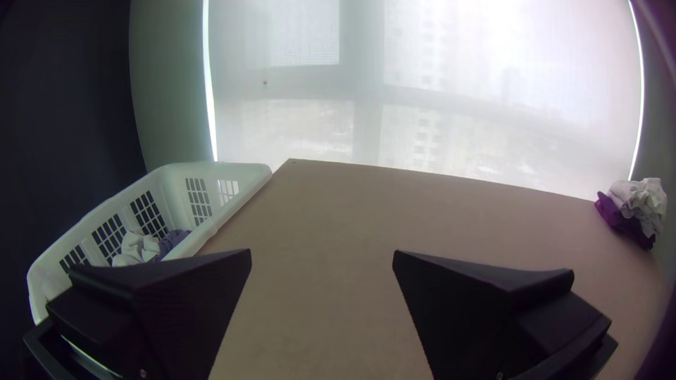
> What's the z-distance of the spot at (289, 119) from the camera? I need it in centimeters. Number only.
72.6
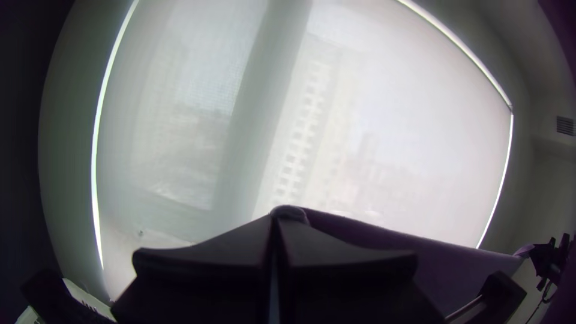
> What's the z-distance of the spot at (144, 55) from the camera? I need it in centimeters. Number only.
46.9
